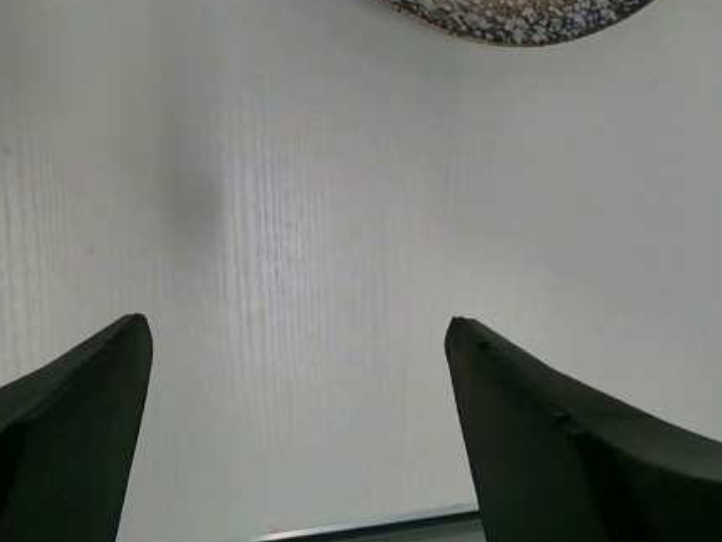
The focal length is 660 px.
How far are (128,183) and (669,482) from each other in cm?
25.7

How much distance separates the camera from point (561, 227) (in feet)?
1.163

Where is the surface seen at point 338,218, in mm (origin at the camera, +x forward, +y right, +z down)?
(313, -11, -25)

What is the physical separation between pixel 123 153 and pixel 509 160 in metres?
0.188

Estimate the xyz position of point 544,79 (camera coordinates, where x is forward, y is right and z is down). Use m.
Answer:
(0.333, 0.092, -0.097)

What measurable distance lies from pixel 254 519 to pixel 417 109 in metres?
0.220

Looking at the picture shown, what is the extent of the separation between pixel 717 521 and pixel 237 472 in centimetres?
29.2

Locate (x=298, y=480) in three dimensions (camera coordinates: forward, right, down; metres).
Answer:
(0.335, -0.033, 0.107)

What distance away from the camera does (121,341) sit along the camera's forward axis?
0.124 metres

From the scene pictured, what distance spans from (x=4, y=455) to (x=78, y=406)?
0.077 ft

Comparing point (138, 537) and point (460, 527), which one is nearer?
point (138, 537)

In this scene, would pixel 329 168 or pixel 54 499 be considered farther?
pixel 329 168

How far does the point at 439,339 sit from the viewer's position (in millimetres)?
344

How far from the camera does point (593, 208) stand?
0.359m

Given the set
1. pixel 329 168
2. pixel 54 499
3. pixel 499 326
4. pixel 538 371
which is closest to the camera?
pixel 54 499

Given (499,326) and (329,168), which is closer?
(329,168)

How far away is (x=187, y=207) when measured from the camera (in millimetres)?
289

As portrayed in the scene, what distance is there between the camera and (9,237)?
0.875 feet

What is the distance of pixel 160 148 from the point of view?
27.9cm

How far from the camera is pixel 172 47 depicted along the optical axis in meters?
0.272

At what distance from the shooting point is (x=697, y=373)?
40.7cm

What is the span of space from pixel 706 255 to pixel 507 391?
330mm

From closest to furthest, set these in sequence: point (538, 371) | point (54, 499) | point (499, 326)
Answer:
point (54, 499)
point (538, 371)
point (499, 326)
